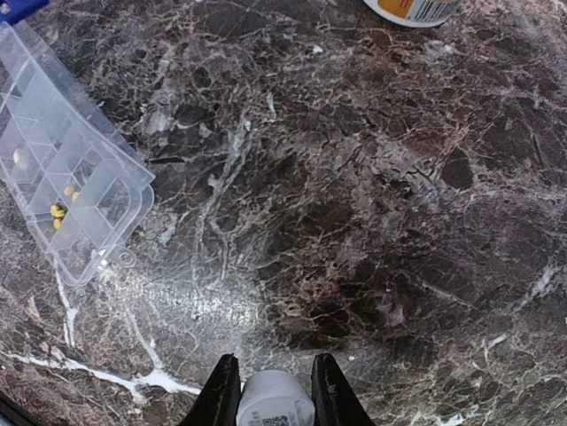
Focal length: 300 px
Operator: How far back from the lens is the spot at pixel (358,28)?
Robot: 113 mm
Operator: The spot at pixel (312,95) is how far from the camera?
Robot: 118 mm
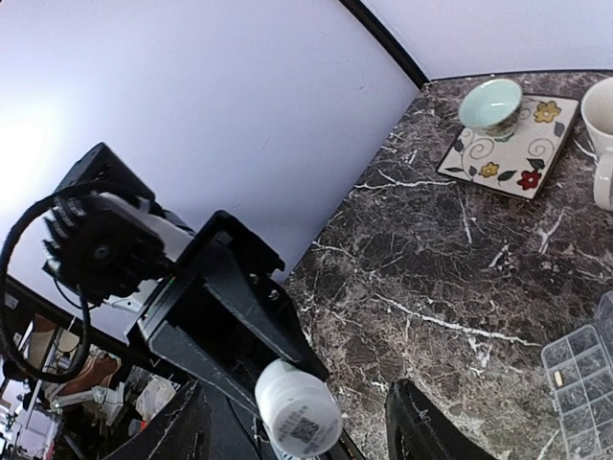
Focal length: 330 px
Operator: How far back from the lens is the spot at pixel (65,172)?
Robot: 552 mm
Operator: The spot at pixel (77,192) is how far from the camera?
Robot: 112 mm
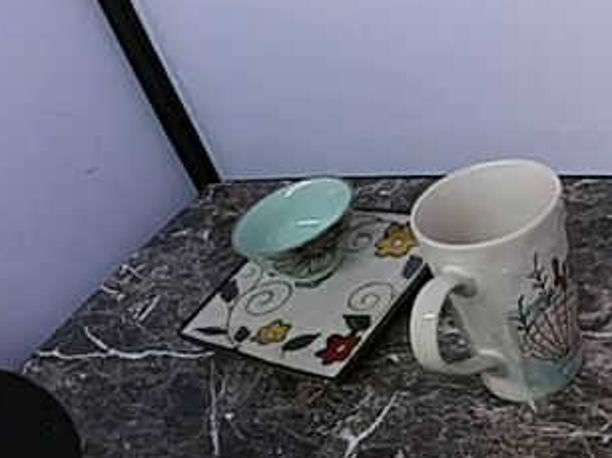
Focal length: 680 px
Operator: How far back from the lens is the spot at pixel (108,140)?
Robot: 909 mm
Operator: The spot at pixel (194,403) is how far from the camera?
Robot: 567 mm
